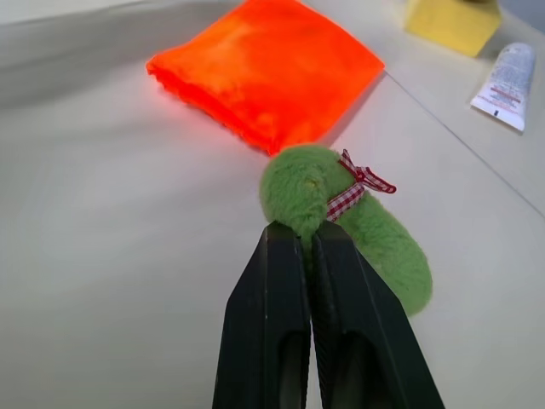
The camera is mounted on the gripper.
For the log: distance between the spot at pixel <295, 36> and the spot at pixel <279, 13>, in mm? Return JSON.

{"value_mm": 30}

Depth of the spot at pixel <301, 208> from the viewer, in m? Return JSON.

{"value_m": 0.086}

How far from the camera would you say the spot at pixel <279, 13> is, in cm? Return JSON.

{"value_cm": 31.3}

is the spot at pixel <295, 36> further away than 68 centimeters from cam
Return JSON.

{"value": false}

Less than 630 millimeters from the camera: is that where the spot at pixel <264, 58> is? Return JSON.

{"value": true}

